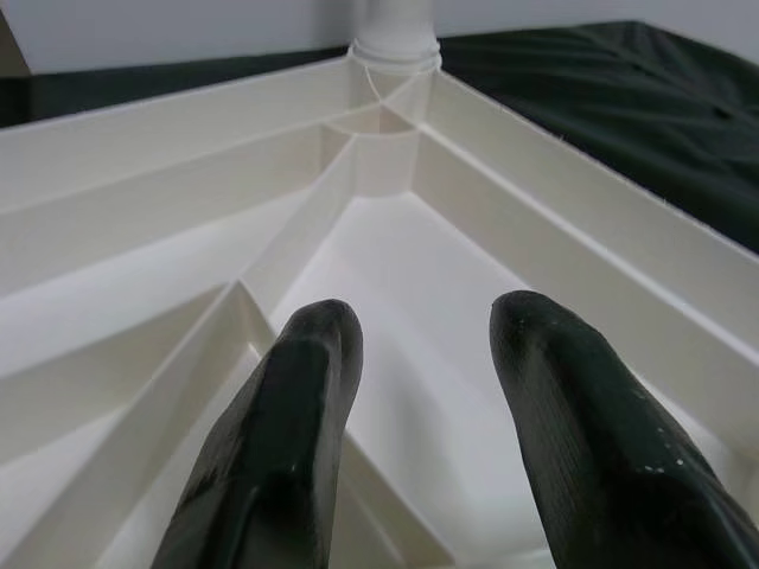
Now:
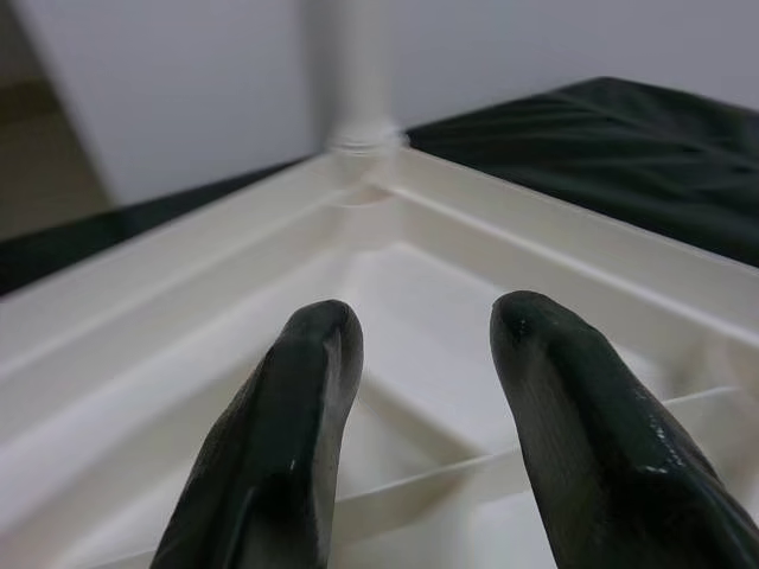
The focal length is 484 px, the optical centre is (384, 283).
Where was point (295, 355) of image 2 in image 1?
on the gripper
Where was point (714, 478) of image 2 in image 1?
on the gripper
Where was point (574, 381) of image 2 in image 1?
on the gripper
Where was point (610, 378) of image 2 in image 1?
on the gripper
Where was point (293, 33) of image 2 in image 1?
out of view
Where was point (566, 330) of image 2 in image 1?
on the gripper
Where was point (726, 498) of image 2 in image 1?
on the gripper
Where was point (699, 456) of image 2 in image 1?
on the gripper
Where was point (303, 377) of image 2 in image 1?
on the gripper
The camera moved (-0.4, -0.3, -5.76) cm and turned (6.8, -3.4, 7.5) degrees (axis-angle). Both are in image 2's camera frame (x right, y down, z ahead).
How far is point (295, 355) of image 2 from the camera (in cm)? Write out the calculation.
Match in image 1: it moves with the camera, so can't triangulate
Depth ~ 7.2 cm
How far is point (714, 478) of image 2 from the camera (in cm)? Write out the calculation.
Match in image 1: it moves with the camera, so can't triangulate
Depth ~ 5.8 cm
